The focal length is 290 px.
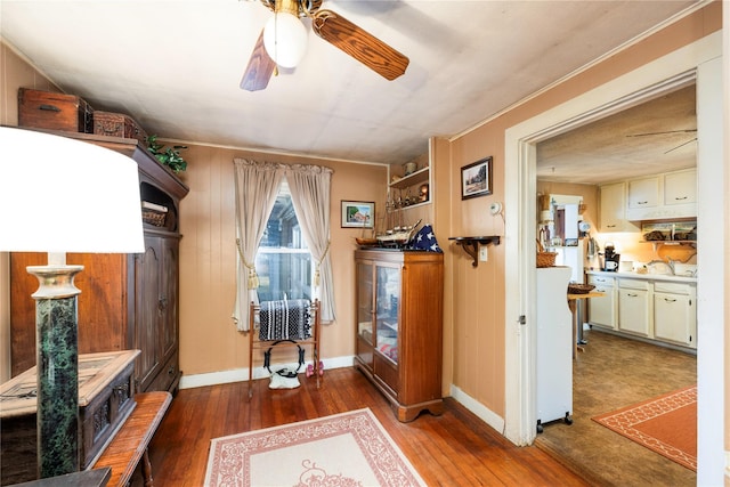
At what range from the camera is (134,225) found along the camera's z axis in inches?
30.6

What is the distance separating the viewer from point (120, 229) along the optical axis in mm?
727

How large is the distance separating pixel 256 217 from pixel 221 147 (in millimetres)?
780

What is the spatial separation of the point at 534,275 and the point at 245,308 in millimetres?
2601

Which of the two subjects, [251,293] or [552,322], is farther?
[251,293]

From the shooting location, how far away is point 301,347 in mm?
3139

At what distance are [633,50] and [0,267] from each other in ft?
10.9

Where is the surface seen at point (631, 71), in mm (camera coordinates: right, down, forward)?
(1290, -834, 1396)

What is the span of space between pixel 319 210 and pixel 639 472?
315cm

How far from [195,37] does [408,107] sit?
132 cm

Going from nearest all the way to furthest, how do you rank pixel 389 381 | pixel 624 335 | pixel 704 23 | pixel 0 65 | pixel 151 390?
pixel 704 23 → pixel 0 65 → pixel 151 390 → pixel 389 381 → pixel 624 335

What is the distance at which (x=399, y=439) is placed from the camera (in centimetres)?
204

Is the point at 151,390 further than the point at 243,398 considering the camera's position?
No

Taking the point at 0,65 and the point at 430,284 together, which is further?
the point at 430,284

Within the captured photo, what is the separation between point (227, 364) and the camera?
2.94m

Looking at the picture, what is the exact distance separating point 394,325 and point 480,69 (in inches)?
78.3

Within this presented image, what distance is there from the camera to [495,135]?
7.23 feet

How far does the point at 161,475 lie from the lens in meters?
1.72

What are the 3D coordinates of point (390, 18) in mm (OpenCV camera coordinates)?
(111, -975, 1250)

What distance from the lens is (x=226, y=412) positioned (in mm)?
2395

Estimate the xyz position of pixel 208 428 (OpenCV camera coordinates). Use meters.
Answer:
(-1.19, 1.40, 2.18)

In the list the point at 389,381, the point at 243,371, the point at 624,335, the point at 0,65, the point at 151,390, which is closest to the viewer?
the point at 0,65

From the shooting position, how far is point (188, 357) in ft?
9.27
